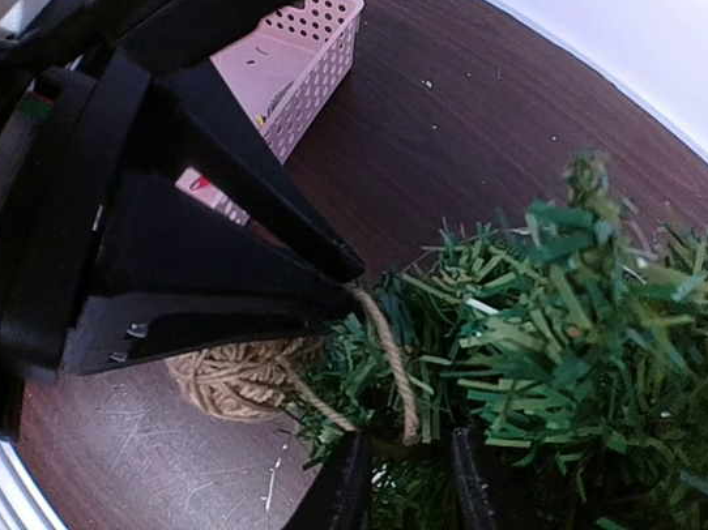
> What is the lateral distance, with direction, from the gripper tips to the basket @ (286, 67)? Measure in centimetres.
12.3 left
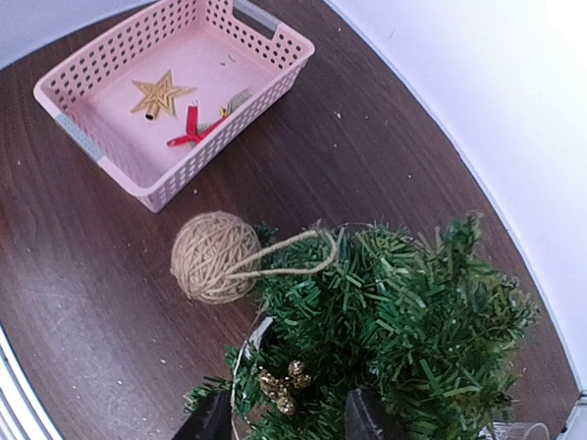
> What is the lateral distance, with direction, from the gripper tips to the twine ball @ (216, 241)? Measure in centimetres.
3.8 left
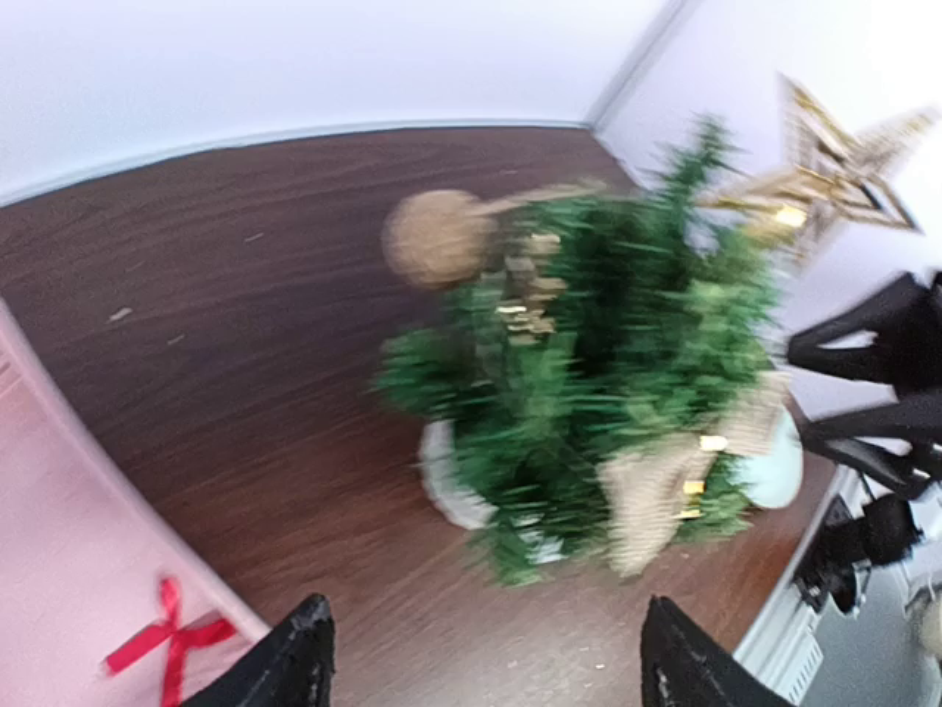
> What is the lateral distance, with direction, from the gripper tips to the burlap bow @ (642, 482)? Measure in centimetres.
5.2 right
